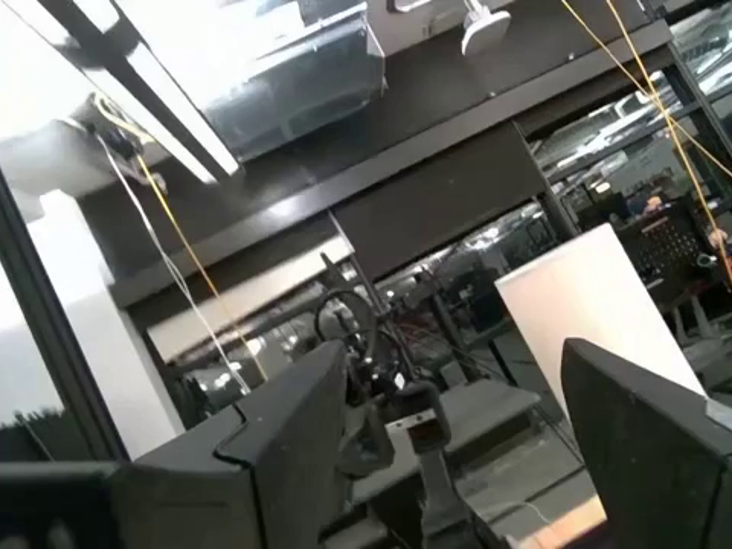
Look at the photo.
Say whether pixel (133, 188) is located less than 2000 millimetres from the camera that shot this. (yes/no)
no
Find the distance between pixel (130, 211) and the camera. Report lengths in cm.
398.6 centimetres
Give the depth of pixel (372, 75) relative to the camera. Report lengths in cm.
367.2 centimetres
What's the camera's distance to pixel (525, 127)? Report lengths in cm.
378.0 centimetres
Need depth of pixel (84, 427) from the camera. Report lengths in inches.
27.9 inches
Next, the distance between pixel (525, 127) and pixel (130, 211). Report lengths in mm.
3173 millimetres
